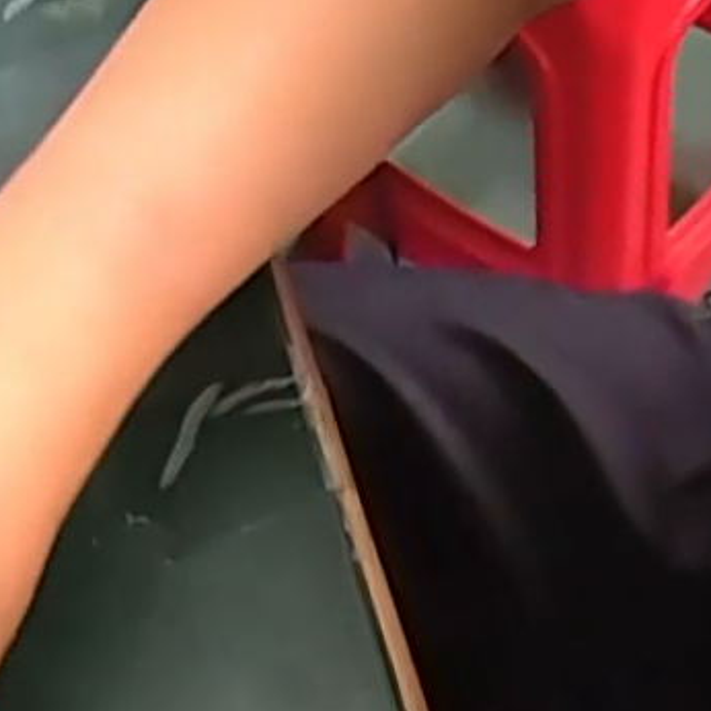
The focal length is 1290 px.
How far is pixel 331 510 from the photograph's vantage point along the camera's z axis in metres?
0.322

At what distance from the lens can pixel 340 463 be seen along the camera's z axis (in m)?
0.326

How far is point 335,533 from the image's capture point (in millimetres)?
318

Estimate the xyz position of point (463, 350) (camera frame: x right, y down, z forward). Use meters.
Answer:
(0.044, -0.003, 0.524)

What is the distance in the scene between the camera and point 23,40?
0.424 meters

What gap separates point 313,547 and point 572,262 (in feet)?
2.522

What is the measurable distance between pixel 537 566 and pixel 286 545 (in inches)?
8.46

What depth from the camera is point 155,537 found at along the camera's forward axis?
324 millimetres

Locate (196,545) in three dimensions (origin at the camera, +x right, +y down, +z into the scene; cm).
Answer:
(-3.9, 4.6, 32.2)

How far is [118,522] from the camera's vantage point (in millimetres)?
327

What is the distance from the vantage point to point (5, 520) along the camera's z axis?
0.263 metres

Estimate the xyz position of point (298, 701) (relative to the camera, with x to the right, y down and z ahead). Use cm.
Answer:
(-1.2, 7.6, 29.6)

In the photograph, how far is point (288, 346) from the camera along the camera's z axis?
340 mm

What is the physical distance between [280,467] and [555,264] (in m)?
0.752

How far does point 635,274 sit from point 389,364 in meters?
0.603

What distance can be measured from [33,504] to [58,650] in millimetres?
55

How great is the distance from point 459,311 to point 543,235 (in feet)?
1.708

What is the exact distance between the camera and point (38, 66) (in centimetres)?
41.9
